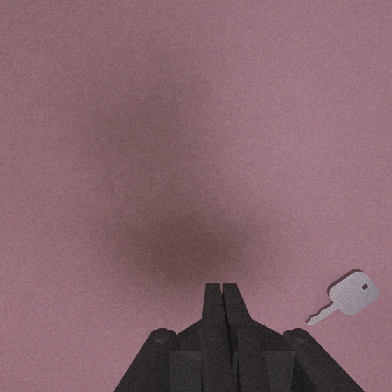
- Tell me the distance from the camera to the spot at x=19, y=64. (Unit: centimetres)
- The camera depth at the spot at x=19, y=64 is 13.9 cm.
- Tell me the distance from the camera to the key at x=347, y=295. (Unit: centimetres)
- The camera depth at the key at x=347, y=295 is 17.4 cm.
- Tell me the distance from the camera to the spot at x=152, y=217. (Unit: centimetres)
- The camera depth at the spot at x=152, y=217 is 16.2 cm.
